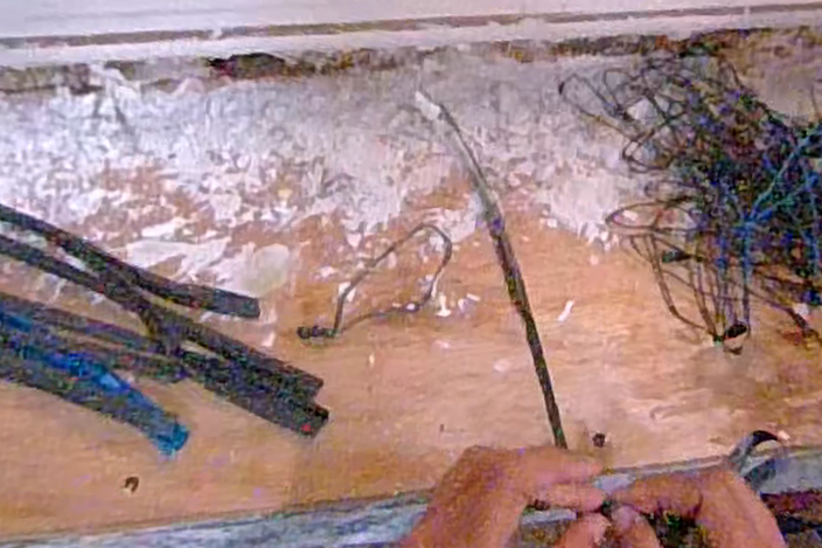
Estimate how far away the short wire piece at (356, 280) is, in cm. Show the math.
Edges: (299, 339), (447, 235)
Real span ≈ 10.3 cm
Span in pixels = sqrt((447 - 299)^2 + (339 - 235)^2) = 181 px
Focal length ≈ 810 px
Distance from the camera = focal length * real span / span in pixels = 810 * 10.3 / 181 = 46.1 cm
